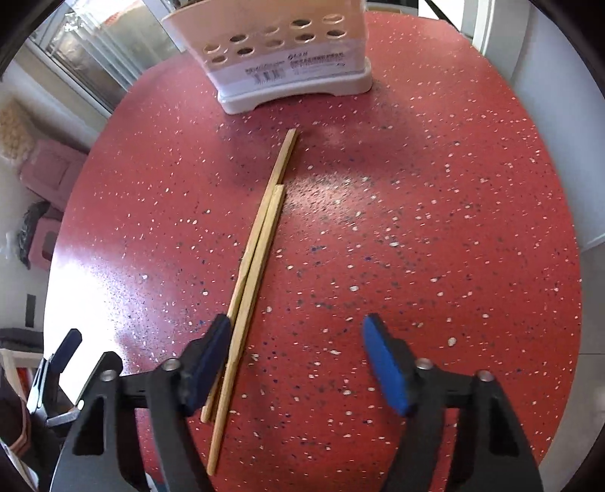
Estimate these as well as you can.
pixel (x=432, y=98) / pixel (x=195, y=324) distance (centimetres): 28
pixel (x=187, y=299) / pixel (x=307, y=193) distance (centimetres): 12
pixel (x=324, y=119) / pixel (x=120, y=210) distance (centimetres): 24
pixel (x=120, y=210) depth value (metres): 0.21
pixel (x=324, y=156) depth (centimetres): 16
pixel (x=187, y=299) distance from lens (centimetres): 16
